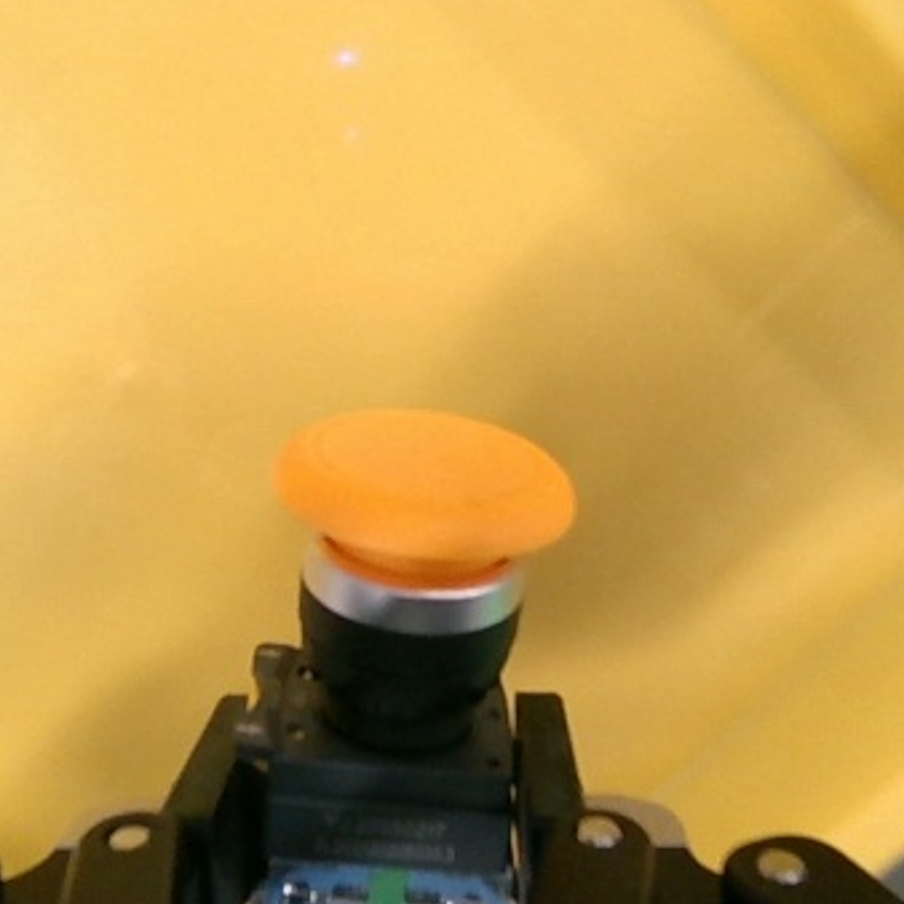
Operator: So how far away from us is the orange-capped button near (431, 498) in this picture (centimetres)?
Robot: 12.6
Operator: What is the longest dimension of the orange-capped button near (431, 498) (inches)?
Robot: 1.4
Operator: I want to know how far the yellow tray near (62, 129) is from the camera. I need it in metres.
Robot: 0.166
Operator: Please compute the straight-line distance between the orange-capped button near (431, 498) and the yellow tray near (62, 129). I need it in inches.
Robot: 3.6
